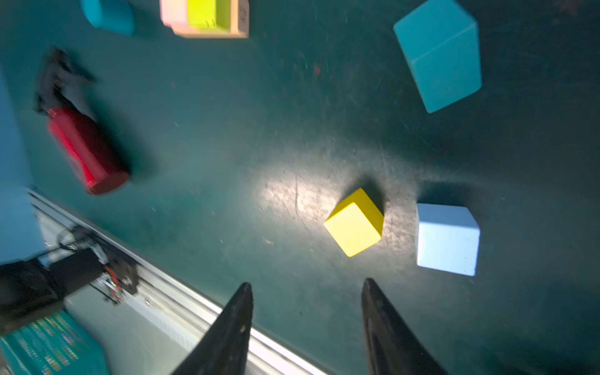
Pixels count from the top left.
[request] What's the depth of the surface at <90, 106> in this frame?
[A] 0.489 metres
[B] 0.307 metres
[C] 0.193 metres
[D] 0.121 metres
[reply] B
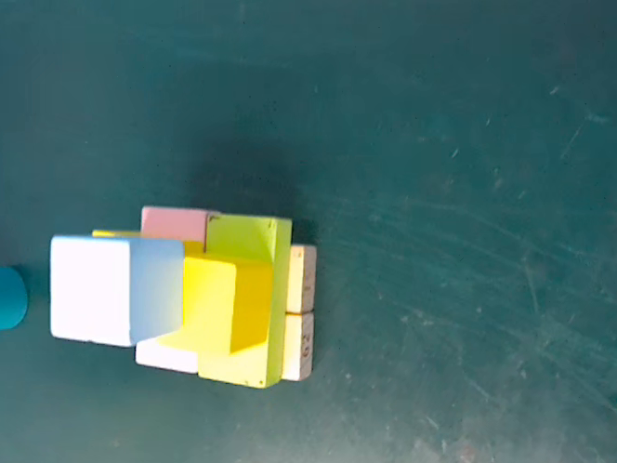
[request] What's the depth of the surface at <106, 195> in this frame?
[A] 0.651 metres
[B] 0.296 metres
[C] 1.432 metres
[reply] B
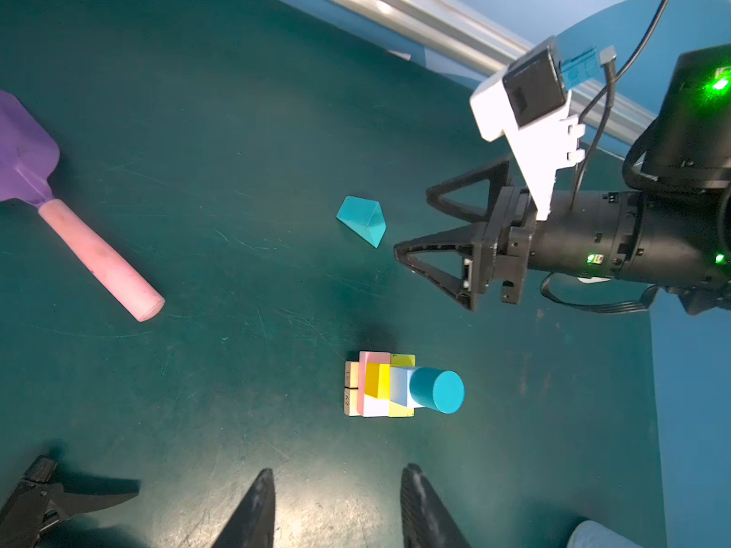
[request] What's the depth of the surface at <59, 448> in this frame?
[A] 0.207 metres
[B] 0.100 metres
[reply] A
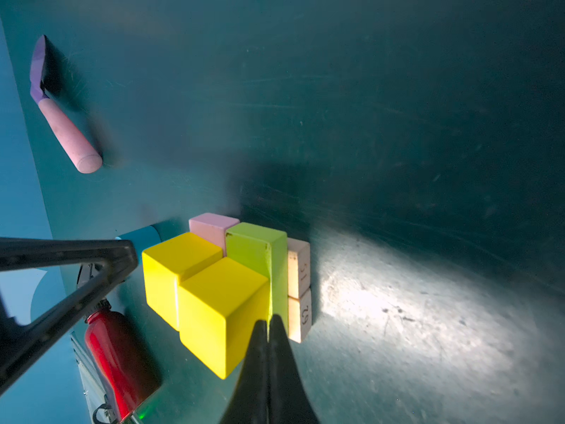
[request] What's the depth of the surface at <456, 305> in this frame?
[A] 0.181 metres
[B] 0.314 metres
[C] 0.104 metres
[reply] C
